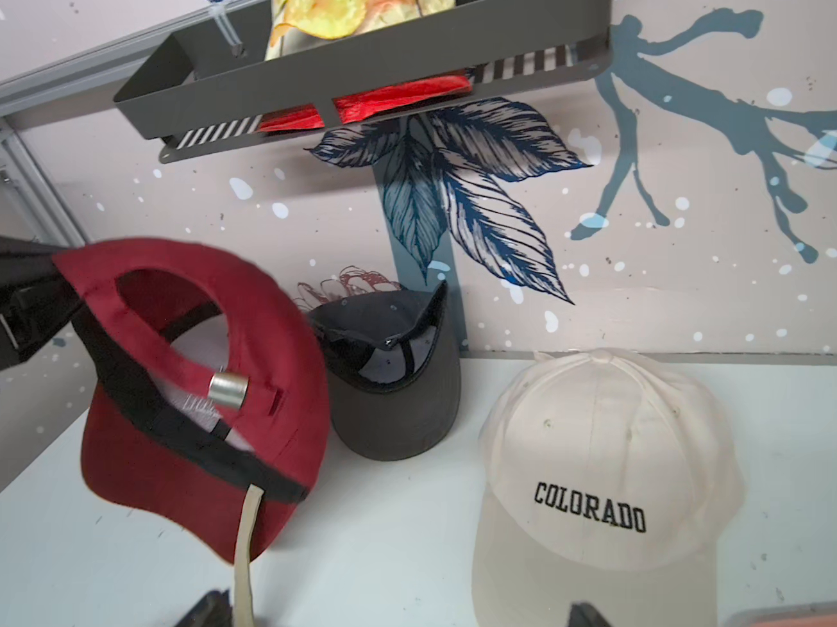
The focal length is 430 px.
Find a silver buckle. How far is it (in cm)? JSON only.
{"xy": [229, 388], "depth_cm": 26.8}
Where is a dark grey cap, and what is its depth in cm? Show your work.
Pixel: (397, 399)
Opposite edges: (375, 291), (408, 458)
Apparent size = sqrt((408 - 375)^2 + (458 - 291)^2) = 170 px
True size ≈ 20.9 cm
Distance from the camera = focal length * true size / apparent size = 430 * 20.9 / 170 = 52.9 cm
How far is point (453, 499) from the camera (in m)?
0.417
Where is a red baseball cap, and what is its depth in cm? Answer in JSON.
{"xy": [278, 331], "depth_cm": 28.6}
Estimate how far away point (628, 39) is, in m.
0.401
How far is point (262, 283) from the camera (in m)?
0.292
